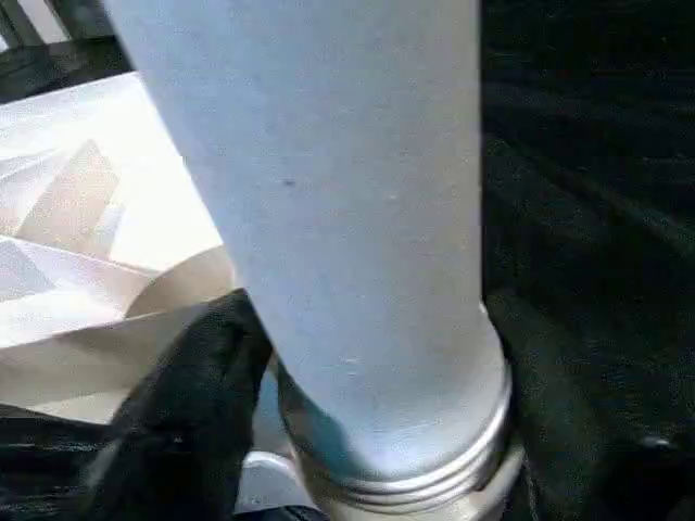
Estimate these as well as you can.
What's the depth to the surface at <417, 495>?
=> 3 inches
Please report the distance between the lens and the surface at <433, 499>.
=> 3 inches
